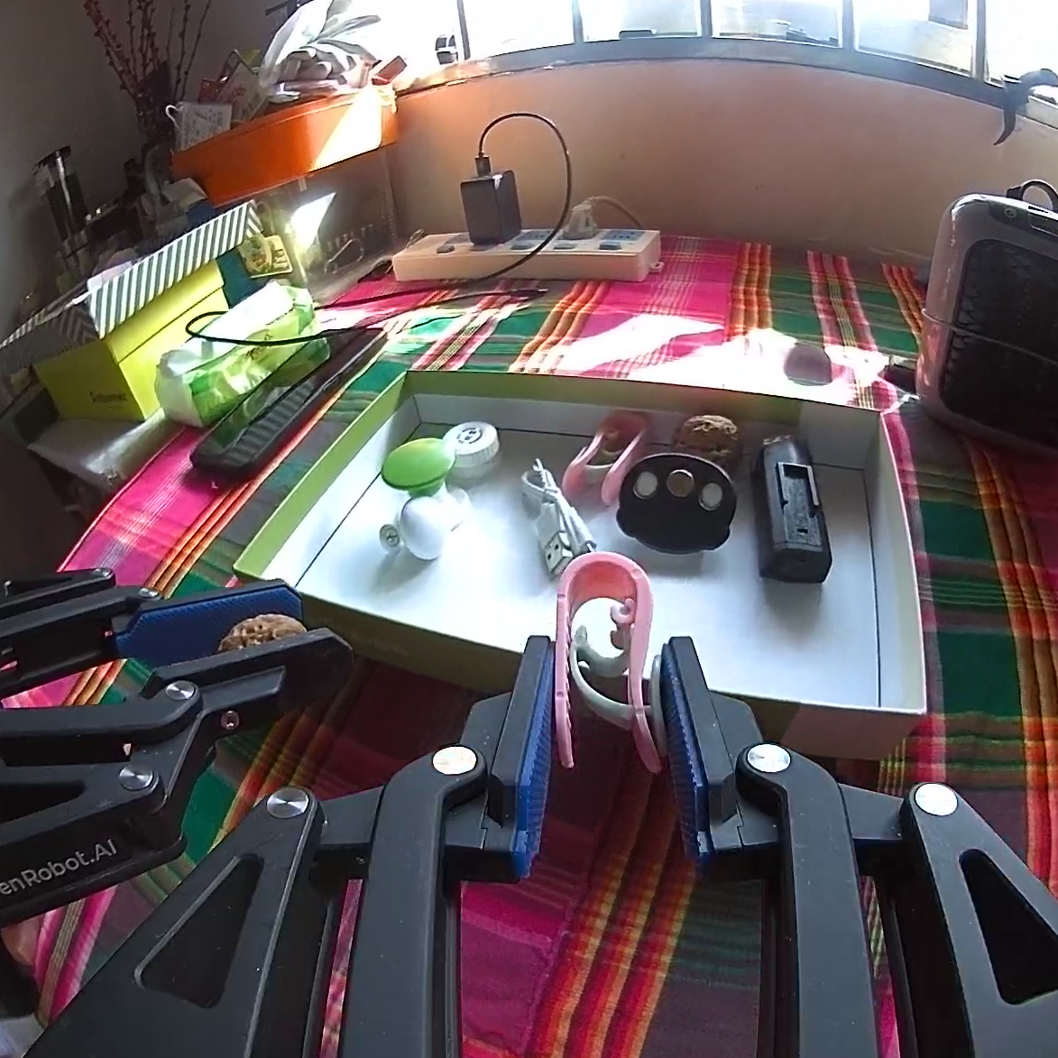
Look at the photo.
**Printed on a clear overhead transparency and flipped over, which side of the heater at (1027, 325) would the pink clip at (603, 631) show up on, left or right?
a) left
b) right**
b) right

**Scanning upward from the bottom edge of the image, which of the black round disc at (677, 501) or the heater at (1027, 325) do you hit last?
a) the black round disc
b) the heater**
b) the heater

**Suppose a radar at the camera lens pinged once. Would the echo off the green-capped white gadget at (420, 496) arrive after the echo off the pink clip at (603, 631)?
a) no
b) yes**
b) yes

**A person facing the same way as the camera: which side of the pink clip at (603, 631) is the heater at (1027, 325) on for them, left or right?
a) right
b) left**
a) right

**Does the pink clip at (603, 631) fail to be farther from the camera than the black block at (790, 510)?
a) no
b) yes**
b) yes

**If something were placed exactly halfway between the black block at (790, 510) and the green-capped white gadget at (420, 496), would it appear to the right of the black block at (790, 510)?
a) yes
b) no**
b) no

